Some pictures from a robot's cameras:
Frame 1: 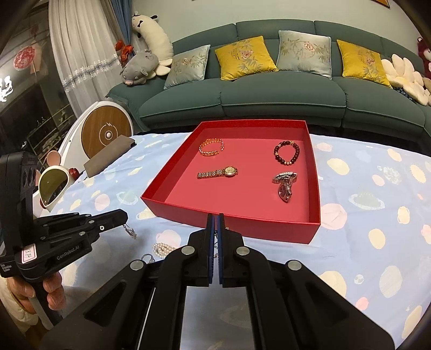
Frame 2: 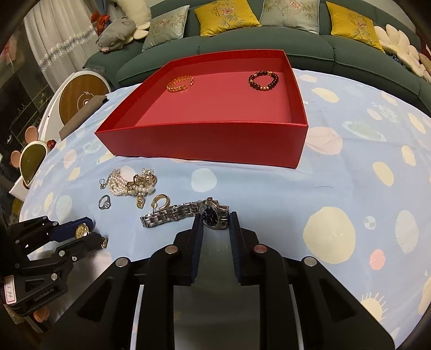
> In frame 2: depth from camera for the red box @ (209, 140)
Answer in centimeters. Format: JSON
{"estimate_cm": 13.6}
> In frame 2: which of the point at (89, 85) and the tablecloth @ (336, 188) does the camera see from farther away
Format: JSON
{"estimate": "point at (89, 85)"}
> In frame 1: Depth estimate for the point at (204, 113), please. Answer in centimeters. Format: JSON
{"estimate_cm": 95.2}
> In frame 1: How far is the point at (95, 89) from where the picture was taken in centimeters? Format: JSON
{"estimate_cm": 113.1}
